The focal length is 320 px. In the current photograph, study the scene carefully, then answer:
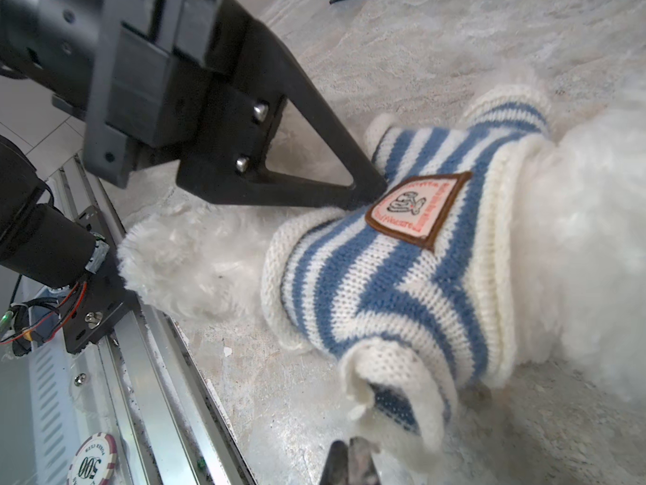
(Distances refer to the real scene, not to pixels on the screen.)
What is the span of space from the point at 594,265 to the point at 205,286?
6.24 inches

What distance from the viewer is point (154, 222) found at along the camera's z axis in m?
0.171

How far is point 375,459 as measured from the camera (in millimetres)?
155

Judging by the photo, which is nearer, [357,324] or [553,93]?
[357,324]

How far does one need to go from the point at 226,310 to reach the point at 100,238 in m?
0.281

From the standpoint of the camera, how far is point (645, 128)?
88mm

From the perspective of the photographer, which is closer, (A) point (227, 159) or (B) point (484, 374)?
(B) point (484, 374)

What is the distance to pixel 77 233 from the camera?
1.106ft

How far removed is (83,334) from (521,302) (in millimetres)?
350

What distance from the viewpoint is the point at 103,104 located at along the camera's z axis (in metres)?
0.106

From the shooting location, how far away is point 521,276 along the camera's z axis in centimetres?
10.3

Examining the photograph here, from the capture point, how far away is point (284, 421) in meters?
0.187

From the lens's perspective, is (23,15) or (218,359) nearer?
(23,15)

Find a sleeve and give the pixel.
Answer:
[396,402]

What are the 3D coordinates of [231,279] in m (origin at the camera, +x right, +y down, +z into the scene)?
(-0.045, 0.018, 0.161)

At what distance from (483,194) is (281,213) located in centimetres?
9.4

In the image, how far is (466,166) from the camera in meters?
0.121

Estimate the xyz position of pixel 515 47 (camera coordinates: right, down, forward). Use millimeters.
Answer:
(165, -153, 280)
